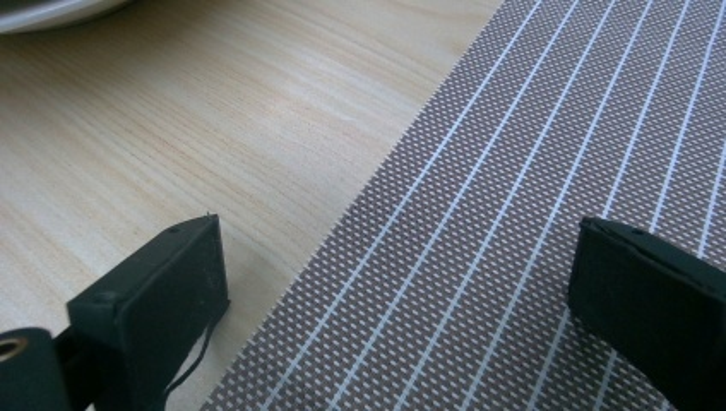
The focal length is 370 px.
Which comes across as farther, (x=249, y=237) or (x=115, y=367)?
(x=249, y=237)

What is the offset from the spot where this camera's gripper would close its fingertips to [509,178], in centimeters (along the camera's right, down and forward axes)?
(3.6, -1.5, 0.1)

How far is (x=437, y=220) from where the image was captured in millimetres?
107

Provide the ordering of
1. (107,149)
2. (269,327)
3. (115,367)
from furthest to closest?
(107,149) > (269,327) > (115,367)

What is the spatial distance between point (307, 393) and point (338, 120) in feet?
0.268

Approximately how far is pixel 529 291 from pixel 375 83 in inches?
3.33

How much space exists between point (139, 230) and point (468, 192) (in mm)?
97

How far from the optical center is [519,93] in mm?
129

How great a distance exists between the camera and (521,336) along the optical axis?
92mm

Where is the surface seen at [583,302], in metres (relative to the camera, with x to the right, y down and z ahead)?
(0.049, 0.022, 0.083)

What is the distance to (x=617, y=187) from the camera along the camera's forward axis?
0.366 feet

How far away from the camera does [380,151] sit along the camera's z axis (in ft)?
0.389

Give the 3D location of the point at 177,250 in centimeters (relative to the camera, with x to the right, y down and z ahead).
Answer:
(-3.3, 0.8, 6.6)

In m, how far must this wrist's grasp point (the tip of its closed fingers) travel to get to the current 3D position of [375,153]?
0.024

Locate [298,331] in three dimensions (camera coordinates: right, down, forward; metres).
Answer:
(-0.016, 0.032, 0.093)

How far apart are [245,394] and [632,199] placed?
4.70 inches

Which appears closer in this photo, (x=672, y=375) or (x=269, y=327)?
(x=672, y=375)

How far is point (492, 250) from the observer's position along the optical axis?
103 mm

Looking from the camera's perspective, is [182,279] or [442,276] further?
[442,276]

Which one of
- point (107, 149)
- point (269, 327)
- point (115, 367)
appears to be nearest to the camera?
point (115, 367)

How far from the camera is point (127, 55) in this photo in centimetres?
14.1

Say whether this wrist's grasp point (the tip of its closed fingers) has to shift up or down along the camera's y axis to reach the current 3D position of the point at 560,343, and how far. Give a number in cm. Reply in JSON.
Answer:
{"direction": "down", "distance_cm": 2.8}

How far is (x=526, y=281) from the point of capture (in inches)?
3.88

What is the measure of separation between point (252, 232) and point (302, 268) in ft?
0.061

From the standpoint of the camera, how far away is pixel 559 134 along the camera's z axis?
121 mm

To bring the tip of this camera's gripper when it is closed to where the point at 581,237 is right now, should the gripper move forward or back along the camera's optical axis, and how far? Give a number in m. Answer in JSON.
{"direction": "back", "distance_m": 0.033}

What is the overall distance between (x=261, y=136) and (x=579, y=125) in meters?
0.105
